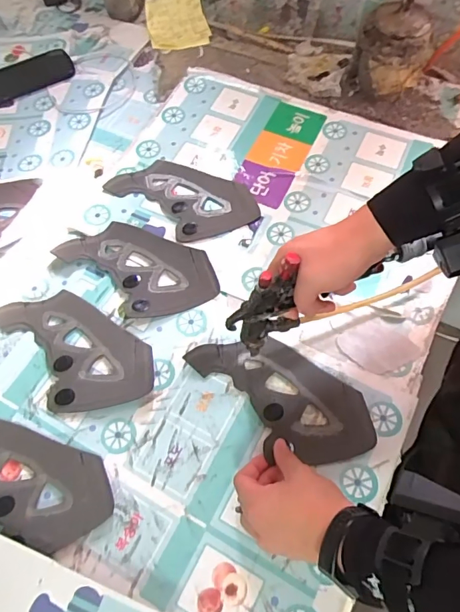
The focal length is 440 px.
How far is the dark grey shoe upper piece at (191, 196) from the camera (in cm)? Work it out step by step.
Edges: (108, 181), (250, 225)
Actual size ~ 22.2 cm
Size in pixels = sqrt((250 - 108)**2 + (225 - 181)**2) = 149 px
Distance = focal length * actual size / size in pixels = 440 * 22.2 / 149 = 65.6 cm
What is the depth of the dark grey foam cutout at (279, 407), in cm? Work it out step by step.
Edges: (184, 357), (376, 442)
Actual size ~ 25.0 cm
Size in pixels = sqrt((376 - 184)**2 + (442 - 357)**2) = 210 px
Distance = focal length * actual size / size in pixels = 440 * 25.0 / 210 = 52.4 cm
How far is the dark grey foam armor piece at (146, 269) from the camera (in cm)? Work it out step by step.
Edges: (56, 246), (208, 301)
Actual size ~ 22.1 cm
Size in pixels = sqrt((208 - 56)**2 + (301 - 246)**2) = 162 px
Distance = focal length * actual size / size in pixels = 440 * 22.1 / 162 = 60.0 cm
